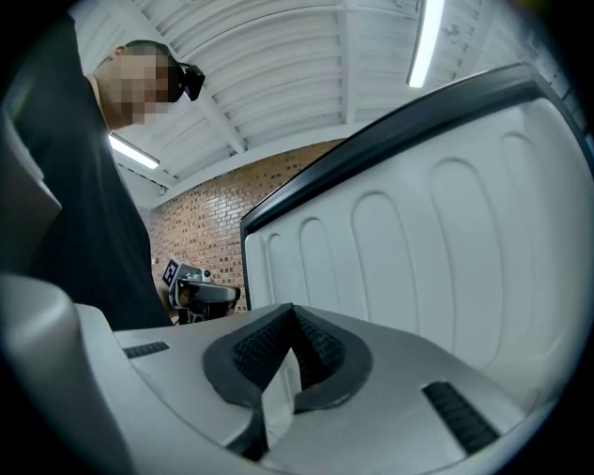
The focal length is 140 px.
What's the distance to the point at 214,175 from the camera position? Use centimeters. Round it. 180cm
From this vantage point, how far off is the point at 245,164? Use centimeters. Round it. 170cm
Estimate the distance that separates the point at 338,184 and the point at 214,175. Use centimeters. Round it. 226cm
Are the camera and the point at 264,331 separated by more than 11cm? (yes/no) No
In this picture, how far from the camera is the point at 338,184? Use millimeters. 125mm
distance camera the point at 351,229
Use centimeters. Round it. 12cm
